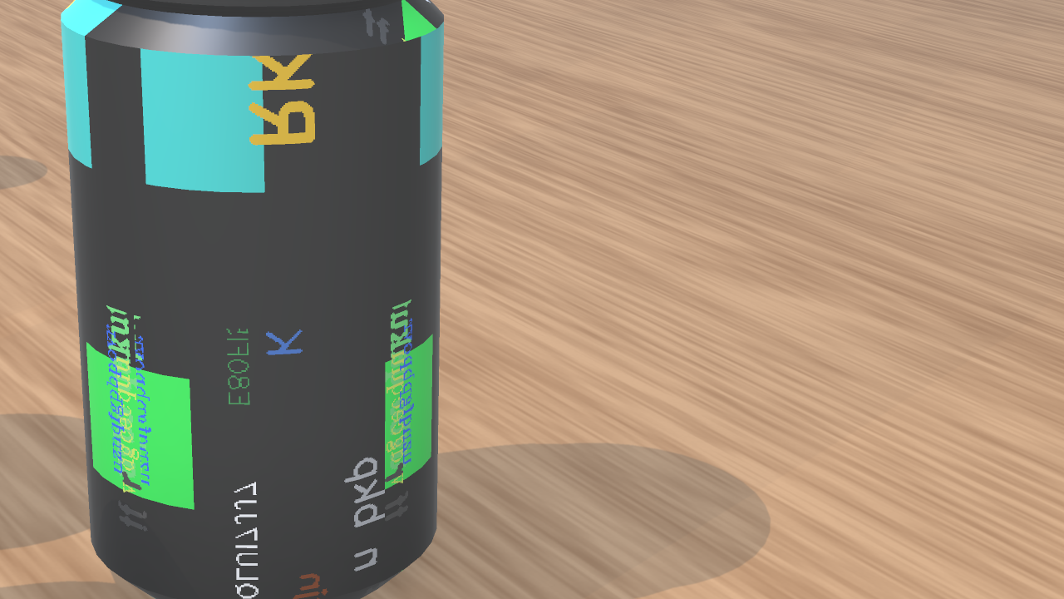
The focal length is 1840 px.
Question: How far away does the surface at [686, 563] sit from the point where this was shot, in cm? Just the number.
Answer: 34.1

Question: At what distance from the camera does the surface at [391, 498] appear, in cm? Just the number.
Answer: 31.5

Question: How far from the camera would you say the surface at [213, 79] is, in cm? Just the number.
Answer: 27.8

